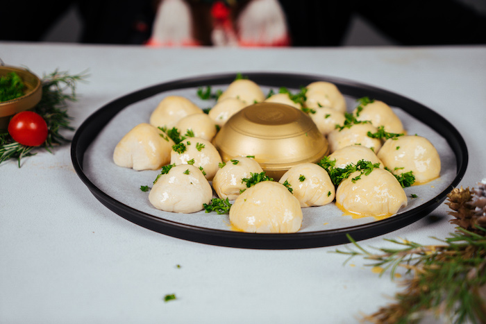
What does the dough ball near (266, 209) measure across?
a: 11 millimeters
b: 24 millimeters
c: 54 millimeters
c
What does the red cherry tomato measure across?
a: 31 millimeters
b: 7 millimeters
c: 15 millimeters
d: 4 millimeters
a
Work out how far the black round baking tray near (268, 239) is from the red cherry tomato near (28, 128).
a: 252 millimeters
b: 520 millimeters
a
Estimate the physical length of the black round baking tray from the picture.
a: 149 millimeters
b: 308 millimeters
b
